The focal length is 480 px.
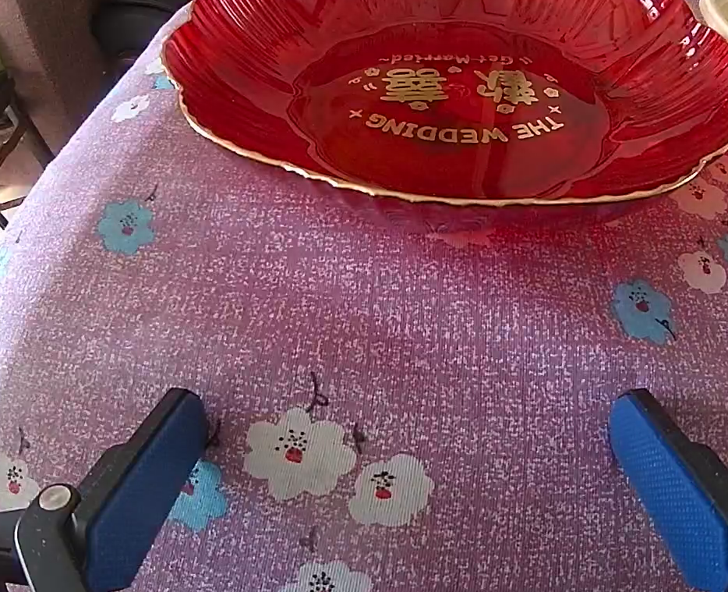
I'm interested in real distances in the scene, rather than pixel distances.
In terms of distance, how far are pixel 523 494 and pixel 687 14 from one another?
17.7cm

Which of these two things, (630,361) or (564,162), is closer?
(630,361)

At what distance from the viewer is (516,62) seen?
18.3 centimetres

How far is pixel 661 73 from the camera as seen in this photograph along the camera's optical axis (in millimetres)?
142

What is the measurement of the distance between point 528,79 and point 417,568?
7.19 inches

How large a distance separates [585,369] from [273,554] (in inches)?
3.60

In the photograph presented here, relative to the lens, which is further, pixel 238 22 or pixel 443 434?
pixel 238 22

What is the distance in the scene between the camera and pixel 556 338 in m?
0.122

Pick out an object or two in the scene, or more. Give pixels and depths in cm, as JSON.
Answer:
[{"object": "large red scalloped plate", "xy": [457, 78], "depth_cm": 18.1}]

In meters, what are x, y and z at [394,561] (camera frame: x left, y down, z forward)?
(-0.006, 0.061, 0.098)

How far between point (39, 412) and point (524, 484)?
133 mm

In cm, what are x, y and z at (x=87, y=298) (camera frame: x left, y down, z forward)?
(8.7, 0.3, 13.2)

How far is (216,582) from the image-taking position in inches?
3.78

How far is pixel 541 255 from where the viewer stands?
135 mm

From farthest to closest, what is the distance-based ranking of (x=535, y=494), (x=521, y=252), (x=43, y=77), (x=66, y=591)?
(x=43, y=77), (x=521, y=252), (x=535, y=494), (x=66, y=591)

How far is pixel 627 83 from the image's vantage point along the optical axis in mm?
156

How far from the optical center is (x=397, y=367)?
0.400ft

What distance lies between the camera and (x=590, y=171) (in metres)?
0.147
